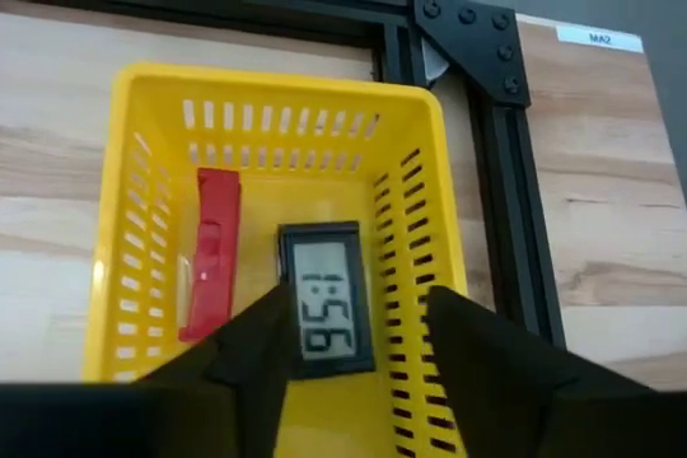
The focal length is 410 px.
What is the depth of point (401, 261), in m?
0.171
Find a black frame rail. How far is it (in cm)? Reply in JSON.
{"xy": [514, 202], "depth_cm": 19.8}
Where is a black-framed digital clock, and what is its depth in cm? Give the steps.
Pixel: (326, 302)
Edge pixels: (316, 223), (333, 376)
Span in the image = √((333 − 316)² + (376 − 223)²) = 154 px
Actual span ≈ 5.8 cm
Distance = focal length × actual span / span in the image = 410 × 5.8 / 154 = 15.4 cm
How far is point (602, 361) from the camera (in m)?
0.209
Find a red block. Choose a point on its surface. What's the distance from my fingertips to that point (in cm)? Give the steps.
Where the fingertips would meet: pixel (364, 301), depth ≈ 10.9 cm
Red block: pixel (211, 255), depth ≈ 14.0 cm
Ahead = object depth − fingertip depth = 14.0 − 10.9 = 3.1 cm
Right of the fingertips ≈ -4.9 cm
Down from the fingertips ≈ -1.0 cm
Distance = √(ahead² + right² + down²) = √(3.1² + (-4.9)² + (-1.0)²) = 5.9 cm
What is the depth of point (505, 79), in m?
0.213
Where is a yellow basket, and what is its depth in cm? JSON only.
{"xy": [145, 191], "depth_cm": 14.5}
